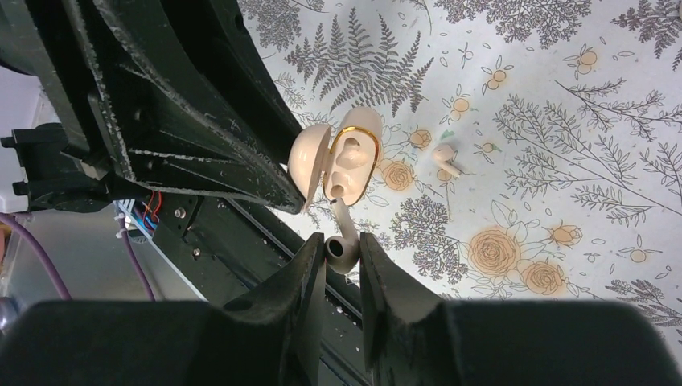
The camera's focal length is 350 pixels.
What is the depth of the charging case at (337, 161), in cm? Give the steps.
Real size: about 4.4 cm
Edge pixels: (292, 178), (379, 146)
Apparent size = sqrt((379 - 292)^2 + (178 - 146)^2) = 93 px
Distance = focal length * real size / apparent size = 350 * 4.4 / 93 = 16.6 cm
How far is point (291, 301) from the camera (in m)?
0.077
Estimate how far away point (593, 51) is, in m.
0.255
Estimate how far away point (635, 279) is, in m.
0.252
